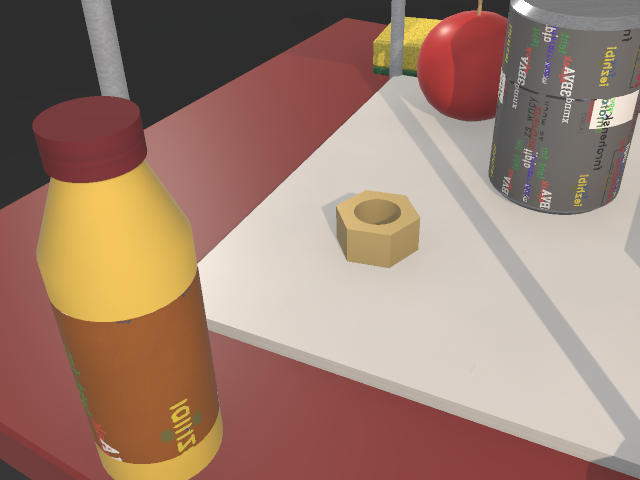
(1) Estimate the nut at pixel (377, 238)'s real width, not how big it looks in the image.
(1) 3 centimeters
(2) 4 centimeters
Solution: 2
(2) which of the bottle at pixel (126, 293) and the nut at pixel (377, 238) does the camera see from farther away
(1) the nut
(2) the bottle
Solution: 1
